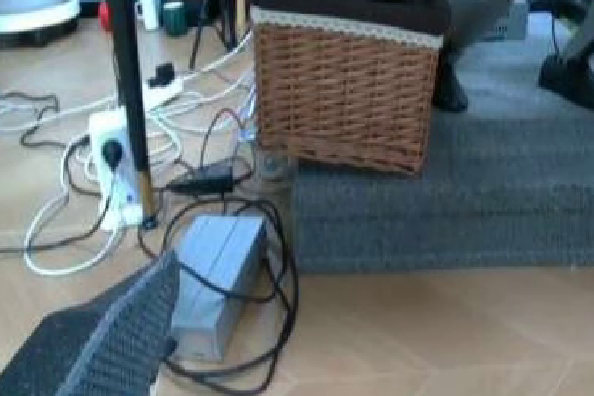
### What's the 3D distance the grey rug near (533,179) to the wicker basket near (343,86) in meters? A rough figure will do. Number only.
0.34

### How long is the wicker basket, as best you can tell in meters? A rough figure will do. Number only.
0.29

